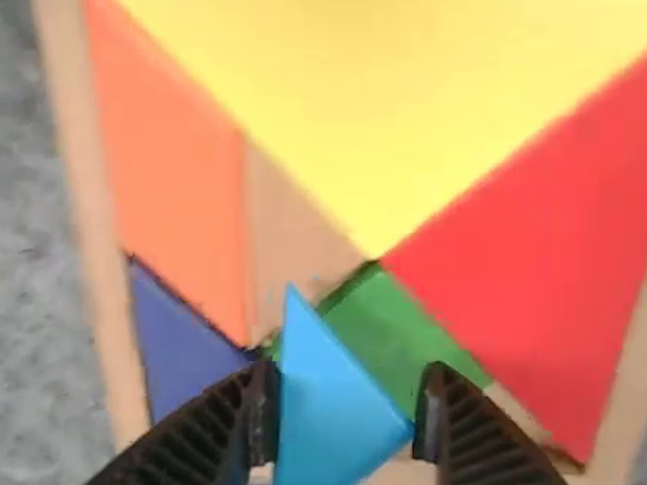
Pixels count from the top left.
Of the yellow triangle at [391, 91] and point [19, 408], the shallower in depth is the yellow triangle at [391, 91].
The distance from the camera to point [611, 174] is 12 cm.
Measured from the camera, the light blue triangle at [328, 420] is 12 cm away.
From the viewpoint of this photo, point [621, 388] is 15 cm away.
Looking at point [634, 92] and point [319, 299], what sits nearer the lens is point [634, 92].
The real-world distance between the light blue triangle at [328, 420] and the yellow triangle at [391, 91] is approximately 6 cm.
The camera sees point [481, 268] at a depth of 13 cm.
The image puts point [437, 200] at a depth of 13 cm.
